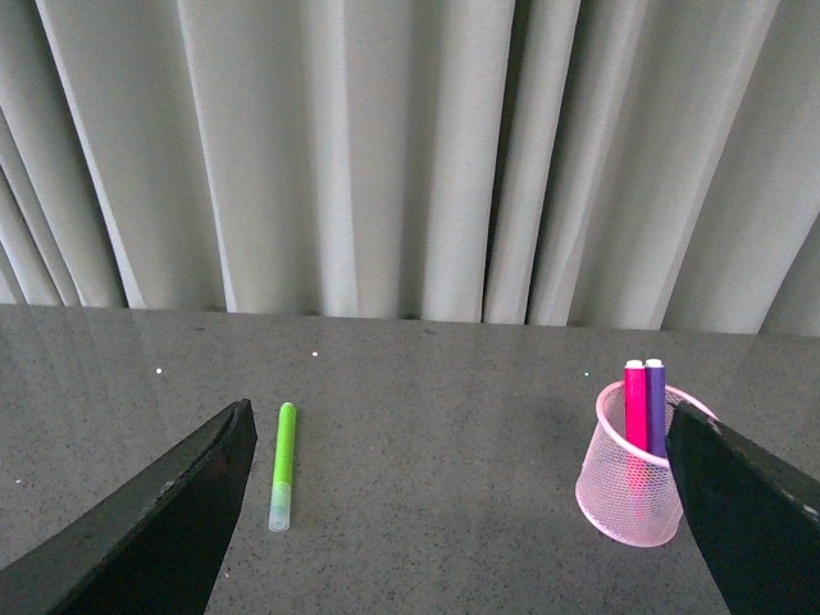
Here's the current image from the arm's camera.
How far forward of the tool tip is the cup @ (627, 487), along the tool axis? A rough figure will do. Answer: 18 cm
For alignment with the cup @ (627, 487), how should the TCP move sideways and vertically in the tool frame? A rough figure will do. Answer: right: 15 cm, down: 23 cm
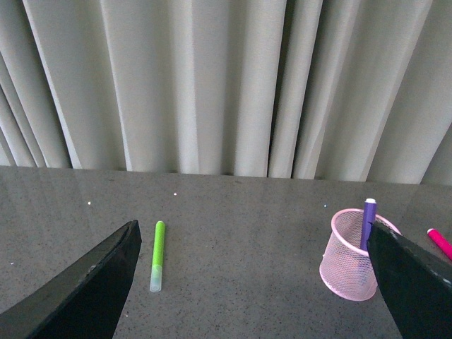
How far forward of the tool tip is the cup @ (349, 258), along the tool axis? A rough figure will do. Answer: 18 cm
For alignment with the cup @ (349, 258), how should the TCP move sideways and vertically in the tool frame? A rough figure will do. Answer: right: 15 cm, down: 20 cm
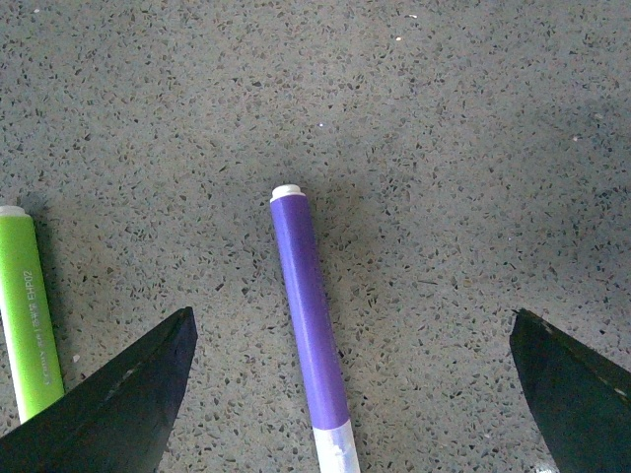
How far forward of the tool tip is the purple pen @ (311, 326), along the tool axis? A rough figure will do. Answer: 4 cm
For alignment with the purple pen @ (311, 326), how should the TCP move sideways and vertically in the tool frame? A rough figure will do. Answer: left: 1 cm, down: 4 cm
